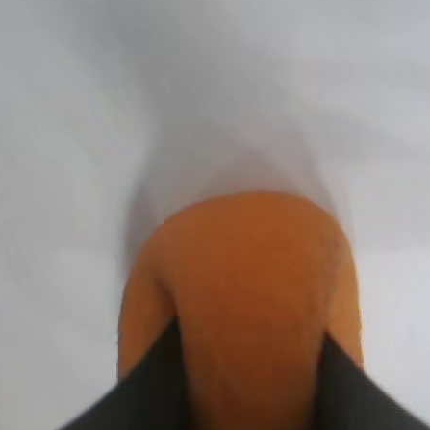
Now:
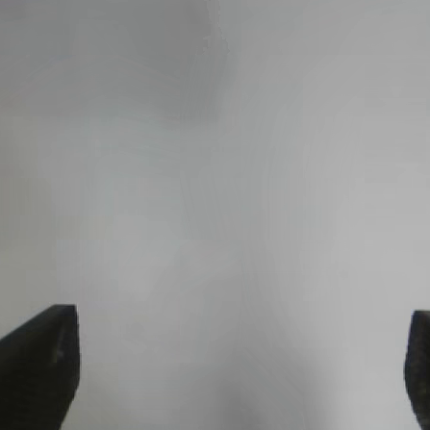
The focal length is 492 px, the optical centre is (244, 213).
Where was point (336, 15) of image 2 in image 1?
out of view
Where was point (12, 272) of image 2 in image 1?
out of view
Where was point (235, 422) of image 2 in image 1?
out of view
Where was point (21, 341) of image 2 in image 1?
on the gripper
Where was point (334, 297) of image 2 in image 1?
out of view
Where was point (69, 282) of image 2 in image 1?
out of view
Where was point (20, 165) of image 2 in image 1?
[97, 385]
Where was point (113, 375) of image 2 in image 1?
out of view
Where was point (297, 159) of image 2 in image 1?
out of view
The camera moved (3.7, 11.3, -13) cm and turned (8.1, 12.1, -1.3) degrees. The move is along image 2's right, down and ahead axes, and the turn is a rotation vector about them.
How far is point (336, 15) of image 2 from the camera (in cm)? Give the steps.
Same point in image 1: out of view, so can't triangulate
Estimated depth ≈ 26.7 cm
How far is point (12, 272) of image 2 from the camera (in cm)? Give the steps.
Same point in image 1: out of view, so can't triangulate
Estimated depth ≈ 30.4 cm
